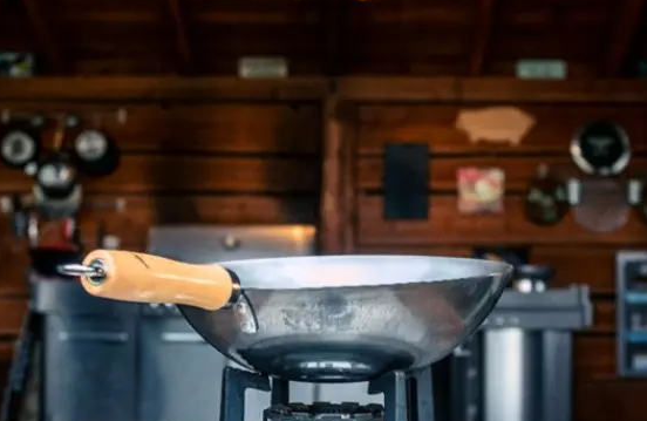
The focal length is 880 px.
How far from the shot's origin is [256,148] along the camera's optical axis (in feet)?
19.3

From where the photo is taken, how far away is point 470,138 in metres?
5.78

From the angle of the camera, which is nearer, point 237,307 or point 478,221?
point 237,307

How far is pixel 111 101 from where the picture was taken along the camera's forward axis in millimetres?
5876

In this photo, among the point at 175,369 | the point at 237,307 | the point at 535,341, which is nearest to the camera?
the point at 237,307

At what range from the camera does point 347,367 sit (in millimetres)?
691

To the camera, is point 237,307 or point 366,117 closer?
point 237,307

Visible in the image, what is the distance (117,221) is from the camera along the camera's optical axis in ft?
19.2

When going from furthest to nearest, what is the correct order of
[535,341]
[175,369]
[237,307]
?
[175,369] > [535,341] > [237,307]

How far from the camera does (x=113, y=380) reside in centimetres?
513

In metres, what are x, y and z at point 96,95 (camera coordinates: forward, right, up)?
(5.81, -1.46, 0.74)

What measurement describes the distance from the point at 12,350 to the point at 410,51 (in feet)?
10.8

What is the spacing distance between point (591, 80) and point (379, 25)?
142 cm

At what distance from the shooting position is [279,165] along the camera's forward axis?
5880mm

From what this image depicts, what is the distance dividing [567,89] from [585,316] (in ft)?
6.49

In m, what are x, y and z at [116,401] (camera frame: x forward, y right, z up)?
(5.13, -1.20, -1.12)

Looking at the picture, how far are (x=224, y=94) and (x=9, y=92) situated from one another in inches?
54.2

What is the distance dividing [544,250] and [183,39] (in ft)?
8.75

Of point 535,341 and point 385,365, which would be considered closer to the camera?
point 385,365

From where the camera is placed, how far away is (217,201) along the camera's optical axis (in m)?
5.87

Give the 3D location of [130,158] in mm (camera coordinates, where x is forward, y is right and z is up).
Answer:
(5869, -1265, 336)

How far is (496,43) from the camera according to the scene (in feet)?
18.7

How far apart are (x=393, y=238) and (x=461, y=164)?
664 mm
